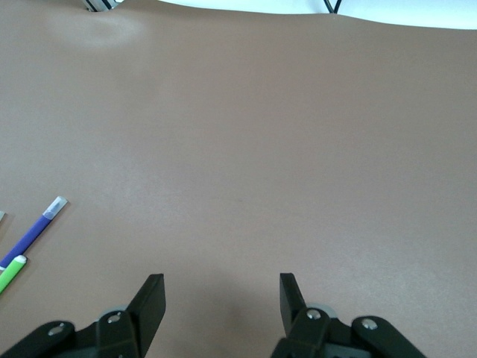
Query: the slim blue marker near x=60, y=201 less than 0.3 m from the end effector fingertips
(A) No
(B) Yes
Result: A
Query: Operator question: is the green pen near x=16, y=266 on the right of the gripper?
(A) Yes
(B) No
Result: B
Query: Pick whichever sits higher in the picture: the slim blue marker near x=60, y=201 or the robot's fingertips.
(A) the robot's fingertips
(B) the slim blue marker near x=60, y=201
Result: B
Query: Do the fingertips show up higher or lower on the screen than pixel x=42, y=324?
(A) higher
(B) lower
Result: A
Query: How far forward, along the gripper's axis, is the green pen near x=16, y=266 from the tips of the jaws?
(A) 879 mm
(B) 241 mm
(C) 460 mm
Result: B
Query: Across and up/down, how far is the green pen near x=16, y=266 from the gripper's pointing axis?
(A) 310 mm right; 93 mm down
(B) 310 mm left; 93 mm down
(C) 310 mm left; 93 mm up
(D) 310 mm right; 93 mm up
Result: B
